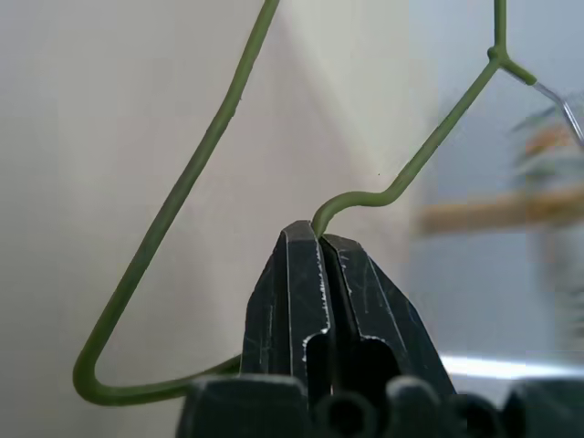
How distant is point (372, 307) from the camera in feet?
0.213

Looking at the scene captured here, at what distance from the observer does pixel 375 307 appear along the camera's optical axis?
65 mm

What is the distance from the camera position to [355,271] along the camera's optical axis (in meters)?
0.072

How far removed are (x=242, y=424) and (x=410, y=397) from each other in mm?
25

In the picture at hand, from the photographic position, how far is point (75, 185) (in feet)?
0.471

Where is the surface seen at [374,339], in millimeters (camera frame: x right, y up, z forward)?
(15, -20, 60)

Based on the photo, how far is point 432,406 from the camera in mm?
52

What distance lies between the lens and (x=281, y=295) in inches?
2.66

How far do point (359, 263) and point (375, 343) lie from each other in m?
0.018

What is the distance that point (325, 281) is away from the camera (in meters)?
0.070

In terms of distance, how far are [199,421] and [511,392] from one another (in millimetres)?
44

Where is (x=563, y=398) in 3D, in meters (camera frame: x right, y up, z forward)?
(0.038, -0.025, 0.049)

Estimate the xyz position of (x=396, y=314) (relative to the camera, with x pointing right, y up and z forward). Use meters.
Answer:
(0.020, -0.017, 0.065)

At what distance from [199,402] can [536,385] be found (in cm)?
4.7

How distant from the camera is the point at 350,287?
6.8cm

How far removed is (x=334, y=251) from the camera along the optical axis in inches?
3.05
